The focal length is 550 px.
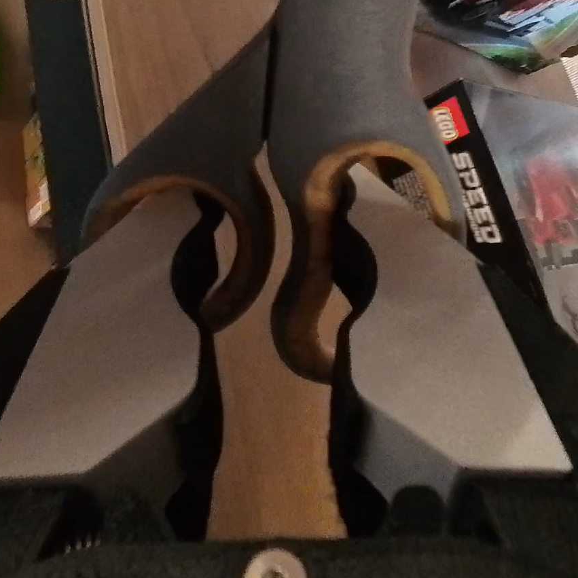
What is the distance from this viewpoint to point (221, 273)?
19.5cm

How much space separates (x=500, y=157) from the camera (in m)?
0.253

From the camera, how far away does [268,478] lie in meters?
0.193

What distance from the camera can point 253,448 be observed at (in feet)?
0.626

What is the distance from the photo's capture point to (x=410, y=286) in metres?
0.091

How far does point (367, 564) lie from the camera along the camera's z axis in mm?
56

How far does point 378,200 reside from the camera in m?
0.110

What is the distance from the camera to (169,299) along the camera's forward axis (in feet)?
0.291

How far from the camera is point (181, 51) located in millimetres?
213
